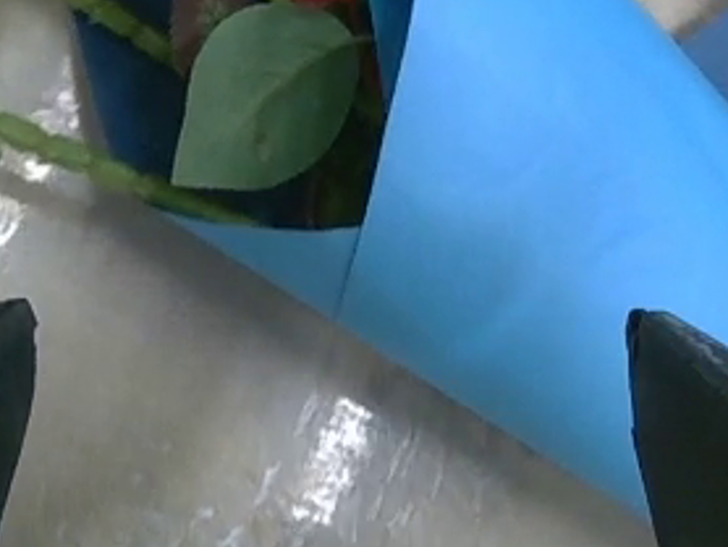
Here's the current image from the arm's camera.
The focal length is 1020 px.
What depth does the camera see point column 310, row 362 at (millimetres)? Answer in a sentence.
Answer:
Relative to the camera, point column 310, row 362 sits at a depth of 228 mm.
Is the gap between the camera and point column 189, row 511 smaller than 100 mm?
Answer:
no
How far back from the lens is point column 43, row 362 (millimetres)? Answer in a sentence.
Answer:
The camera depth at point column 43, row 362 is 207 mm.
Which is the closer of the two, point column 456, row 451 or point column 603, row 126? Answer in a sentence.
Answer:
In the depth comparison of point column 456, row 451 and point column 603, row 126, the closer one is point column 603, row 126.
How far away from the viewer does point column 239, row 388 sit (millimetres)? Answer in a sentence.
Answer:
Point column 239, row 388 has a depth from the camera of 222 mm.
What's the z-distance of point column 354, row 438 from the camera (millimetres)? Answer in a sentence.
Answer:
The picture puts point column 354, row 438 at a depth of 231 mm.
